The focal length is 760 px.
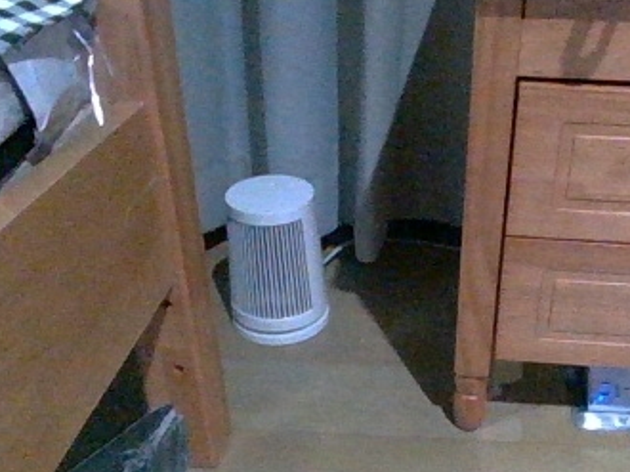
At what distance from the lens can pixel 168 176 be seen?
630 mm

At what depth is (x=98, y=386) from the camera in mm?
518

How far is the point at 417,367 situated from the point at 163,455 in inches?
34.77

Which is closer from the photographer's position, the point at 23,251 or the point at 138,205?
the point at 23,251

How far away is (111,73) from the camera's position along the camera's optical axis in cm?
59.0

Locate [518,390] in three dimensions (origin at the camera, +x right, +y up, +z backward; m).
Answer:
(0.246, -0.187, -0.894)

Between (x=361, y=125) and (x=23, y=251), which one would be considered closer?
(x=23, y=251)

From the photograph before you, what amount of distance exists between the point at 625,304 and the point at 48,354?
0.53 metres

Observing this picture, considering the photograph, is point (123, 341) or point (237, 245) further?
point (237, 245)

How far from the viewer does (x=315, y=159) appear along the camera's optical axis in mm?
1070

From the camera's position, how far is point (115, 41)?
1.898 ft

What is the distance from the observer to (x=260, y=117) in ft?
3.52

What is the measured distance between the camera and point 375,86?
3.293 ft

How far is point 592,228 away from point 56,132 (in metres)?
0.46

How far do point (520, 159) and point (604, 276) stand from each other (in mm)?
149

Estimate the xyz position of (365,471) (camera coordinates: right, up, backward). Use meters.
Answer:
(0.054, -0.252, -0.804)

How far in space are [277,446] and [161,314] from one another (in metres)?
0.24

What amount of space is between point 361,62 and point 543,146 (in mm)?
397

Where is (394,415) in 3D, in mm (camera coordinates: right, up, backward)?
(93, -210, -877)

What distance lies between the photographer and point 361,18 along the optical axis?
98.7 cm

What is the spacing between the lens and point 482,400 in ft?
2.67

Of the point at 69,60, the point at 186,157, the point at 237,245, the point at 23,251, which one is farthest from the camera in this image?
the point at 237,245

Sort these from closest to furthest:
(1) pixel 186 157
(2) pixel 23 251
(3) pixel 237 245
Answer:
(2) pixel 23 251, (1) pixel 186 157, (3) pixel 237 245
